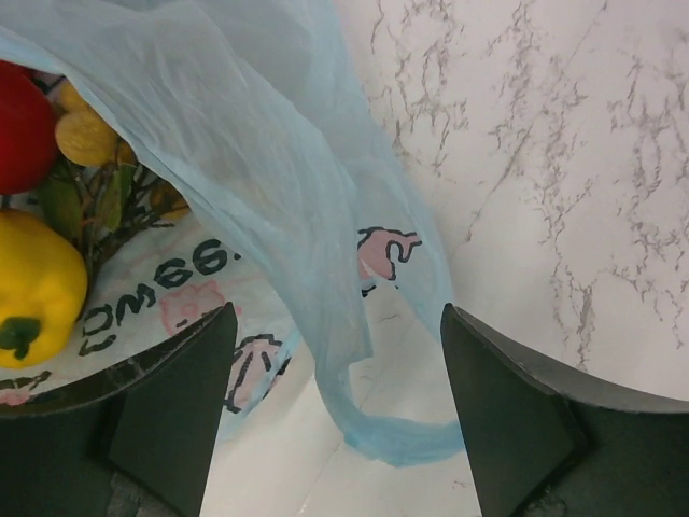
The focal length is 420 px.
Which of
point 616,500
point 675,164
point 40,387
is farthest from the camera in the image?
point 675,164

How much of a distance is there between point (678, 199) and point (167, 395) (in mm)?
284

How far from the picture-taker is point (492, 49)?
10.43 inches

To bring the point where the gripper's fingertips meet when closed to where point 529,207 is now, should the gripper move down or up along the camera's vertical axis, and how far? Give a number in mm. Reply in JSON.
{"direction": "up", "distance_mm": 51}

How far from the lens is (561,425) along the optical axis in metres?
0.069

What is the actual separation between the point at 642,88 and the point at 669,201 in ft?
0.237

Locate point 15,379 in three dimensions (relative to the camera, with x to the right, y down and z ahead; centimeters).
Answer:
(-17.7, 6.5, 22.5)

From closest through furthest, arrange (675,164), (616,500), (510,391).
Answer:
(616,500) < (510,391) < (675,164)

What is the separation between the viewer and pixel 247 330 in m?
0.217

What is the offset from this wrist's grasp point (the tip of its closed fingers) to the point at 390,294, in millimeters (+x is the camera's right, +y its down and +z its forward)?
(29, -1, 95)

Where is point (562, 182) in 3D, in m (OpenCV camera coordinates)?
(0.130, -0.046, 0.248)

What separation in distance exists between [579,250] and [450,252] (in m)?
0.074

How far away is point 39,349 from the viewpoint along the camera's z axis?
21.8 centimetres

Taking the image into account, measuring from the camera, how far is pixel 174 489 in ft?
0.315

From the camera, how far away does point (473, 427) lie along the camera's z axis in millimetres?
116

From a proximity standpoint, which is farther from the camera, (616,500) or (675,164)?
(675,164)

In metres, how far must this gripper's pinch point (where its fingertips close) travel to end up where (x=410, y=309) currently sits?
0.101

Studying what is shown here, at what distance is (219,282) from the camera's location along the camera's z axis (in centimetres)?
24.3

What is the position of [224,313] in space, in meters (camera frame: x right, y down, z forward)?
(-0.039, 0.018, 0.139)

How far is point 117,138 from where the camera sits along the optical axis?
19.6 cm

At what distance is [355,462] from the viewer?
9.02 inches

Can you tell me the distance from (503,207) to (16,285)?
259 millimetres

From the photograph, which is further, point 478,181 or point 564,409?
point 478,181

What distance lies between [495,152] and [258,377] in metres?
0.187

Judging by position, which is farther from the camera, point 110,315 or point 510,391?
point 110,315

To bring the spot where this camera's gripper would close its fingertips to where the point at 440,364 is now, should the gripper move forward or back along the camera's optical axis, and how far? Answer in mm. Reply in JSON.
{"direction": "forward", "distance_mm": 86}

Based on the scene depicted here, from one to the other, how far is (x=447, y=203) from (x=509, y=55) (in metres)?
0.105
